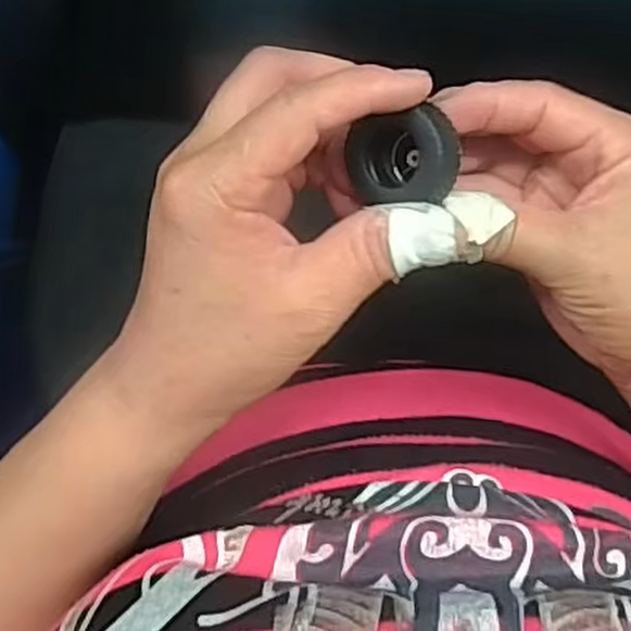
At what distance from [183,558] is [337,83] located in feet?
0.52

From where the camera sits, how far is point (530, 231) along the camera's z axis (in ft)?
0.85

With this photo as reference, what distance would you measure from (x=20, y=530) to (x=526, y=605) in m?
0.17

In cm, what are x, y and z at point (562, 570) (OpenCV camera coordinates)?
(7.8, 7.8, 25.9)

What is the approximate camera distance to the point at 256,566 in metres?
0.26

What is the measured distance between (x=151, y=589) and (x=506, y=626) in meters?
0.10

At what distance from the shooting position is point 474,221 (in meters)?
0.26

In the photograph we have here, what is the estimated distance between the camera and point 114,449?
0.27 metres

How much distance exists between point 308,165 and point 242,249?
0.06 meters

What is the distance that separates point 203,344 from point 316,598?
7.9cm

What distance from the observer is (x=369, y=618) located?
233 millimetres

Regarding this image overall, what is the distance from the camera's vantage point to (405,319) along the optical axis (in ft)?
1.50

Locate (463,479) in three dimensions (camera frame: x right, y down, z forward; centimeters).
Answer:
(5.3, 5.7, 29.2)

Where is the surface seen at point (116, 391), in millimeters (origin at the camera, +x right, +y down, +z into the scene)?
(-63, 22, 263)

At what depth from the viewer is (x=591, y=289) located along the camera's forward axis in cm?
25.6

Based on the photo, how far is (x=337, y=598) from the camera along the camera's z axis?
24.0 cm

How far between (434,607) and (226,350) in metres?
0.09

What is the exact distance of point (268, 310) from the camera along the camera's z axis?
0.24 m
